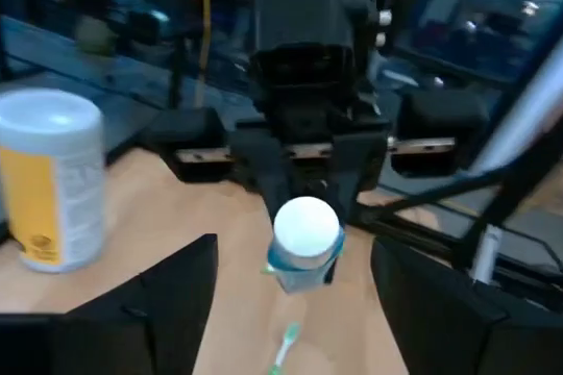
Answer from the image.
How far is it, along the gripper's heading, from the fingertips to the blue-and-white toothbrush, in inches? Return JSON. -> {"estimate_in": 10.7}
